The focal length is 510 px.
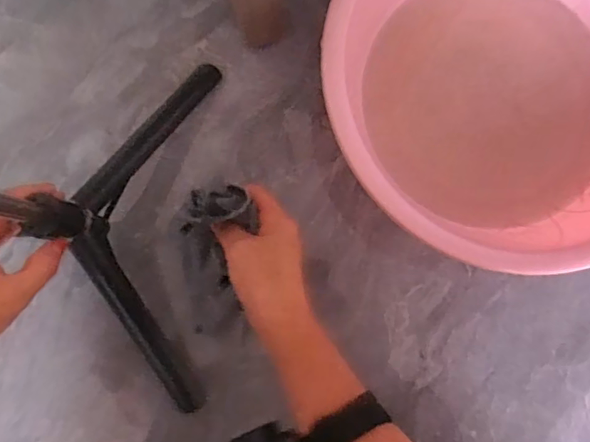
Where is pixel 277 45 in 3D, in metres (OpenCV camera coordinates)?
(-0.018, -0.194, 0.570)

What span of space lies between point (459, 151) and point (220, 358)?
347mm

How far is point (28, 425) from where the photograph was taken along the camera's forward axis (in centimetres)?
52.8

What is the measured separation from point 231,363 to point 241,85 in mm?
302

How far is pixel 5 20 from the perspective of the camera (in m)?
0.575

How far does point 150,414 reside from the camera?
20.92 inches

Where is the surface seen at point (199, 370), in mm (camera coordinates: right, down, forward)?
(-99, 158, 548)

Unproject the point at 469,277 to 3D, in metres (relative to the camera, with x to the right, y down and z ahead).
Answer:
(0.193, 0.062, 0.552)

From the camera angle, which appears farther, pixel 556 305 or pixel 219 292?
pixel 556 305

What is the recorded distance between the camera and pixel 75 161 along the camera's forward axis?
55.7 centimetres

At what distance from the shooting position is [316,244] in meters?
0.553

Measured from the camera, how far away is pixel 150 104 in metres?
0.569

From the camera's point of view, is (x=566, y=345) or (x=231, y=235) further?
(x=566, y=345)

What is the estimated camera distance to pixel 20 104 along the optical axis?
1.852 ft

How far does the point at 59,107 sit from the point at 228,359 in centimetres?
32.4

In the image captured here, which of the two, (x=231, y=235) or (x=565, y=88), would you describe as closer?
(x=231, y=235)

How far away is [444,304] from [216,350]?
0.822ft

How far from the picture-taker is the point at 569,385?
1.780 ft

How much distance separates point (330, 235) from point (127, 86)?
0.274 meters

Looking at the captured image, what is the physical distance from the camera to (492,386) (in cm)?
54.1
